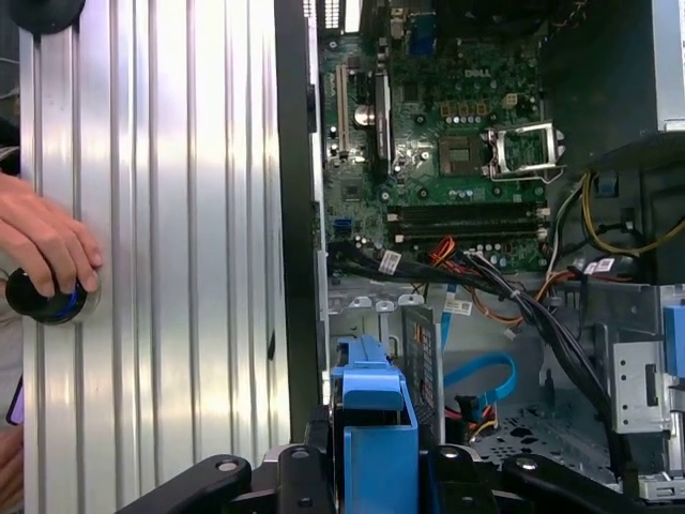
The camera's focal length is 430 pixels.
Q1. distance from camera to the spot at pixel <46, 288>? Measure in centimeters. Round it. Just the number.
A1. 38

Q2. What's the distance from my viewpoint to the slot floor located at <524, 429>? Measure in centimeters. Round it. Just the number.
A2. 40

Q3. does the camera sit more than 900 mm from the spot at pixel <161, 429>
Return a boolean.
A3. False

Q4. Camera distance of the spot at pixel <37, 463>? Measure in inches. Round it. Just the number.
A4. 17

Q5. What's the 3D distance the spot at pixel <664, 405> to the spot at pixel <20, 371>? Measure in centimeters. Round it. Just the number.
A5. 62

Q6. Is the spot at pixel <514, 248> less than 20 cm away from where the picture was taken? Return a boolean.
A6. False

